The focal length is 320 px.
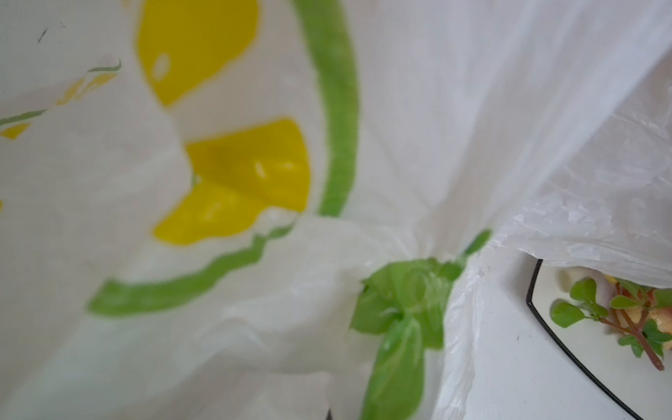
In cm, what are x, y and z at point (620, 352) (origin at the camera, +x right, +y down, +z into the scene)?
(28.9, 13.5, 29.8)

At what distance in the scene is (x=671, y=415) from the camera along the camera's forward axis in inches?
11.68

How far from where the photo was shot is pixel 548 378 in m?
0.28

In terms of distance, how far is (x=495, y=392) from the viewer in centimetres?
27.0

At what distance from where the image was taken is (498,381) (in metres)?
0.27

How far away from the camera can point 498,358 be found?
0.911ft

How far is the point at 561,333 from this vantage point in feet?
0.94

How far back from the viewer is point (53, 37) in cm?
26.9

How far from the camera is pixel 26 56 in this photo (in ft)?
0.86

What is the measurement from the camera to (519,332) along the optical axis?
287mm
